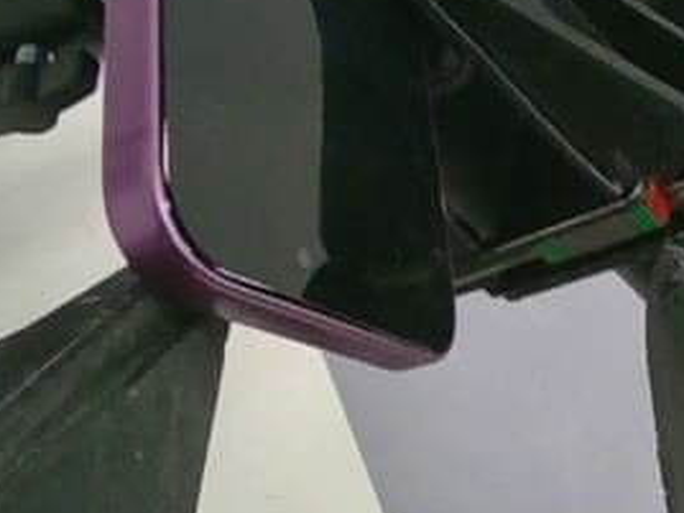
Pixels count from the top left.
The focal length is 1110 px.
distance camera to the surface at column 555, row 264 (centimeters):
22
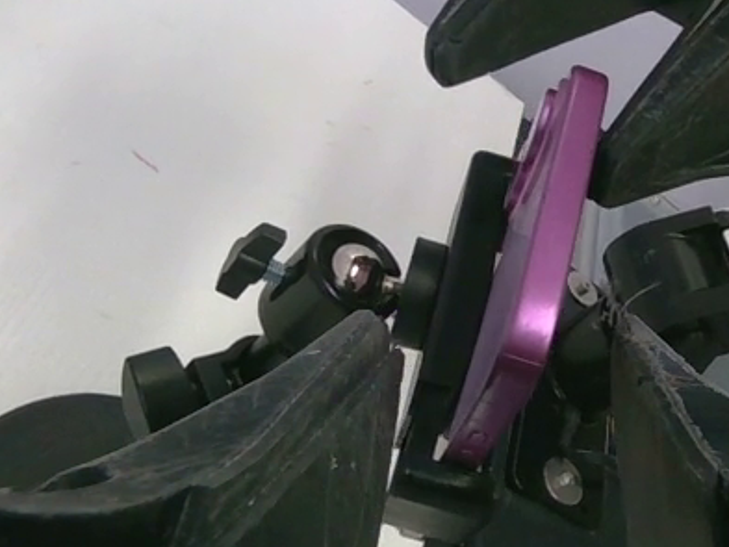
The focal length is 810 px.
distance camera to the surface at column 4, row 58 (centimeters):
43
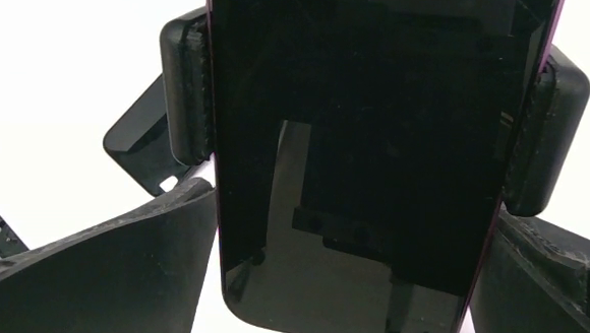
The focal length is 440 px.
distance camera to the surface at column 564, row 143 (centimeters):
8
